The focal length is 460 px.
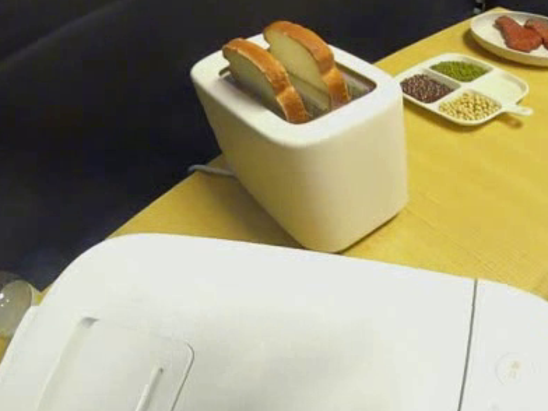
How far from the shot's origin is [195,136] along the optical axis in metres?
0.634

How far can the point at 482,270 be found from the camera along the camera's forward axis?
0.350 m

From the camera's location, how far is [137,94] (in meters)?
0.545

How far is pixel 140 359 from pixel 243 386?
0.052m

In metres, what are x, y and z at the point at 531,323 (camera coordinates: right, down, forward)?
(0.110, 0.054, 0.162)

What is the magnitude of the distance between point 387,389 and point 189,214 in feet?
1.310

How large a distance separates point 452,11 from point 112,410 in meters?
1.016

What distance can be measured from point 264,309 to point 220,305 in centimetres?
2.2

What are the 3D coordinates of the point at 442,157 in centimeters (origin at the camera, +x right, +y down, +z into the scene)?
(18.5, -6.6, 47.6)

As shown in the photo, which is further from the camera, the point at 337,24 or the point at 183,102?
the point at 337,24

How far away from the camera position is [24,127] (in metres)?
0.461

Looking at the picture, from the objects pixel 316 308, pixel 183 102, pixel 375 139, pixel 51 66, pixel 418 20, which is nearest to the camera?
pixel 316 308

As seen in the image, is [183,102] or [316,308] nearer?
[316,308]

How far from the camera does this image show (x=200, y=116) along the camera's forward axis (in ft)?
2.043

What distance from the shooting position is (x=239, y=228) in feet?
1.579

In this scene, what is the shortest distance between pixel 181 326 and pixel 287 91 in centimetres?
23.0

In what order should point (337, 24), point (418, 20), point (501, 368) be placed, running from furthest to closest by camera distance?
point (418, 20), point (337, 24), point (501, 368)

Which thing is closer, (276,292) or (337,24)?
(276,292)

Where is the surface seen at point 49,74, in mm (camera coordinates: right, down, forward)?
(-258, -179, 452)

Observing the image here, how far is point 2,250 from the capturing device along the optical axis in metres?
0.500

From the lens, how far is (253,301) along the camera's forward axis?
0.197 metres

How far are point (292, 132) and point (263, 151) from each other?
45 millimetres

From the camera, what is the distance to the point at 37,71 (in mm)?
439
